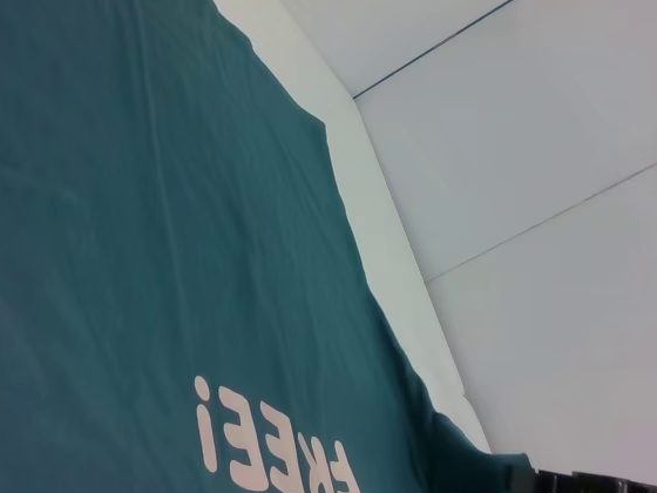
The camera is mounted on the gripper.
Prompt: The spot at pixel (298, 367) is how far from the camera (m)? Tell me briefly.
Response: Looks like 0.479 m.

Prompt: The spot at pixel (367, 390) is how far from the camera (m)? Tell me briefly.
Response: Looks like 0.584 m.

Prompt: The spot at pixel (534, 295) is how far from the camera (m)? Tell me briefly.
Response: Looks like 0.961 m.

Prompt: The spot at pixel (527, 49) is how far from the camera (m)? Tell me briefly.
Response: Looks like 1.104 m.

